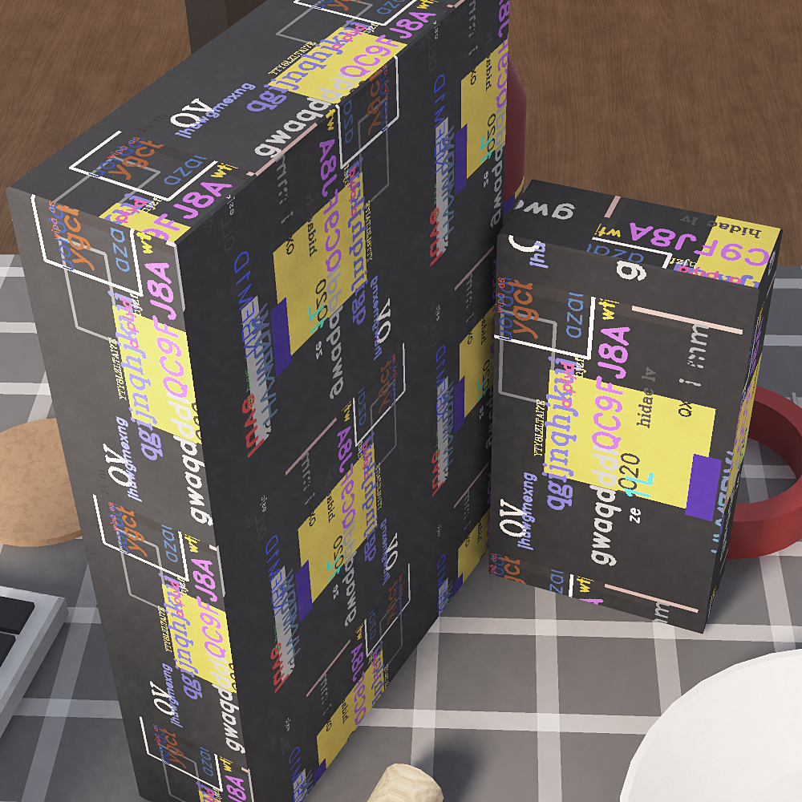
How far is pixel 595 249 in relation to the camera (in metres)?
0.56

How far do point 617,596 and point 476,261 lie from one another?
0.17m

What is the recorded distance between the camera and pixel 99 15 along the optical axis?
2794 millimetres

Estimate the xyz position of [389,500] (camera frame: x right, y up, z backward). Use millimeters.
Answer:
(-4, -37, -580)

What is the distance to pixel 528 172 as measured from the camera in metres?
2.37

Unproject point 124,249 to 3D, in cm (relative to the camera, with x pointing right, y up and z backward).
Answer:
(-7.3, 4.0, -40.9)

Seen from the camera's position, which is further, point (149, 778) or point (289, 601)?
point (149, 778)

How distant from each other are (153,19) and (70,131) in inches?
15.54

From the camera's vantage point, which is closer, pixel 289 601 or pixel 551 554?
pixel 289 601

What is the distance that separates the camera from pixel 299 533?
520 millimetres

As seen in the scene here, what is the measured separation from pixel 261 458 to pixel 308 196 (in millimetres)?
84

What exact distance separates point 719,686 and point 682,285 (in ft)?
0.55

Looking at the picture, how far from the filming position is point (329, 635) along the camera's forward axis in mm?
571

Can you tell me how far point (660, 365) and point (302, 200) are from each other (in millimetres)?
186

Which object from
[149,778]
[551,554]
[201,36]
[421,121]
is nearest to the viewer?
[421,121]

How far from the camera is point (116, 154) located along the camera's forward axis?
1.417 ft

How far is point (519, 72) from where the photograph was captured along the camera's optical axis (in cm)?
260.6

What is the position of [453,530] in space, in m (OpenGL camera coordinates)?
(0.022, -0.055, -0.653)

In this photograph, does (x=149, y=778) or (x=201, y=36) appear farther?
(x=201, y=36)

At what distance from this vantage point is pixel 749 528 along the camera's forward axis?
68.3cm

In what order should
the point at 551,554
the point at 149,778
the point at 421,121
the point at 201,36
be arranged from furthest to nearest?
the point at 201,36
the point at 551,554
the point at 149,778
the point at 421,121

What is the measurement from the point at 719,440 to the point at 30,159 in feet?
6.58

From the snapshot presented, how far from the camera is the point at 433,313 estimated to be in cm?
56.0
